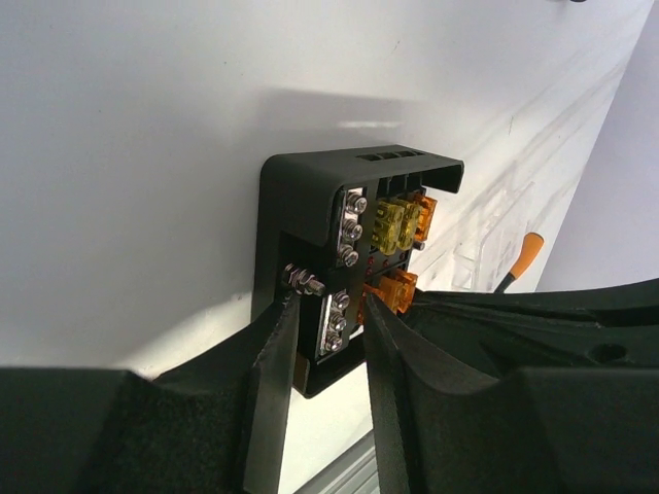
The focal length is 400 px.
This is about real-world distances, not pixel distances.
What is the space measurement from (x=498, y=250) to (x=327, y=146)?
0.935 ft

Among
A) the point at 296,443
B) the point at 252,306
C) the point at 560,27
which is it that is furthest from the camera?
the point at 560,27

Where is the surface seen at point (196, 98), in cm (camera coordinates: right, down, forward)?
(-3.6, -4.1, 10.8)

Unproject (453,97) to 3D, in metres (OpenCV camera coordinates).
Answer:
(0.065, -0.080, 0.211)

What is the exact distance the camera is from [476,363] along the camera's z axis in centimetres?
15.3

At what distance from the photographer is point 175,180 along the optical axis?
113 mm

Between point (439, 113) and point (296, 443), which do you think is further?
point (296, 443)

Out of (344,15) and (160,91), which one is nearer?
(160,91)

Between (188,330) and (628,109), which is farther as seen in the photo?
(628,109)

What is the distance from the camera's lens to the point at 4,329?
0.312 feet

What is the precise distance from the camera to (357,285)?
0.516 ft

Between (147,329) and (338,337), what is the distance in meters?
0.071

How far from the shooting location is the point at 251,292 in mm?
154

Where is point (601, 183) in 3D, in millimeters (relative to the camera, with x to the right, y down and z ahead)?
(384, -92, 564)

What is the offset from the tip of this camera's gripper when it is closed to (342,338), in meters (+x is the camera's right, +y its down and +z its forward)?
(0.011, 0.018, 0.015)

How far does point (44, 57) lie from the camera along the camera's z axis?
0.082m

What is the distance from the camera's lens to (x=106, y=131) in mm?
95

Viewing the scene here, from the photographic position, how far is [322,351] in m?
0.156

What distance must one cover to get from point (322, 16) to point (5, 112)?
0.304ft

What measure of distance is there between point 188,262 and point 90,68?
0.060 meters

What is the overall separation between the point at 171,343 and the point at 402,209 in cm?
9.3

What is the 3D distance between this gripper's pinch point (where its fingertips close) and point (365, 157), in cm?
5.6

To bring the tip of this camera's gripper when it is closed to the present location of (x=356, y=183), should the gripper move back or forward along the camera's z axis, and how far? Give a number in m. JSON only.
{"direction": "back", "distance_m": 0.019}

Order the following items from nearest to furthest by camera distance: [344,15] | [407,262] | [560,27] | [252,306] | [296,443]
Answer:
[344,15] < [252,306] < [407,262] < [296,443] < [560,27]

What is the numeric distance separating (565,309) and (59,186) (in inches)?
6.16

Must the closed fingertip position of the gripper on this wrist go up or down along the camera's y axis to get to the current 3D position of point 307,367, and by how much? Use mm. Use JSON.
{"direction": "down", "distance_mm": 27}

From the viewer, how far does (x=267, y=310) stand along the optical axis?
123 millimetres
